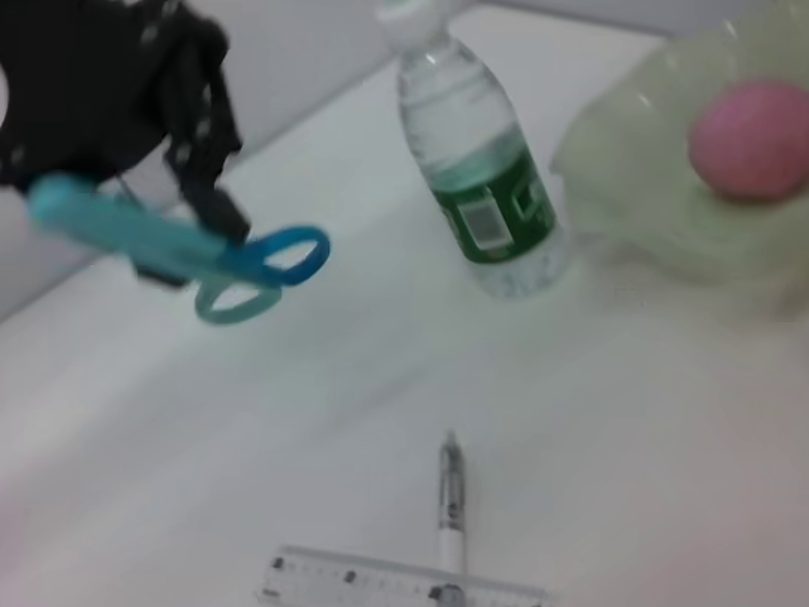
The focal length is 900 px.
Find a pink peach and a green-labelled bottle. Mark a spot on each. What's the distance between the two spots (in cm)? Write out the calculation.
Pink peach: at (757, 137), depth ≈ 46.9 cm
Green-labelled bottle: at (474, 171), depth ≈ 48.4 cm
Difference in the image plane ≈ 14.3 cm
Depth difference = 48.4 - 46.9 = 1.5 cm
Distance = √(difference in the image plane² + depth difference²) = √(14.3² + 1.5²) = 14.4 cm
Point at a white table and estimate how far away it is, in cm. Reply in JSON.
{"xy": [325, 426], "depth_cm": 52.2}
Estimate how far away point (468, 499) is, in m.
0.433
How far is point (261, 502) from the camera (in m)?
0.497
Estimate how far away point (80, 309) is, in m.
0.793
